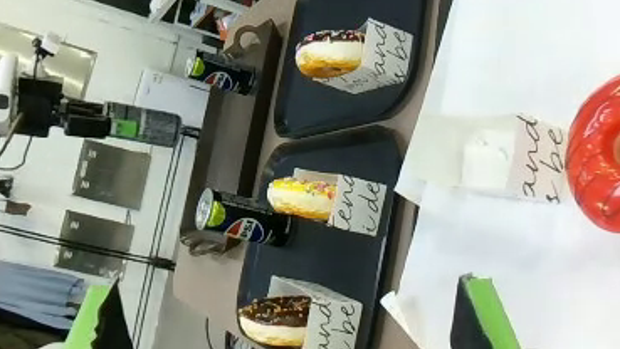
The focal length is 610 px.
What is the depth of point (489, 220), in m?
0.418
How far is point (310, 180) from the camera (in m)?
0.620
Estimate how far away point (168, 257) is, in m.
3.414
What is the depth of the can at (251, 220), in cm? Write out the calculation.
True size ≈ 11.5 cm
Endpoints: (196, 206), (286, 229)
Size in the image = √((286 − 196)² + (229 − 206)²) = 93 px
Depth = focal length × true size ÷ size in the image = 610 × 11.5 ÷ 93 = 75.4 cm
